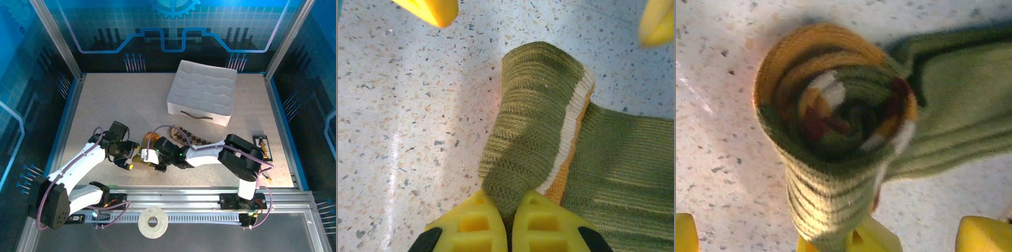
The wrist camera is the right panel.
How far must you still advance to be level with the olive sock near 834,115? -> 1.6 in
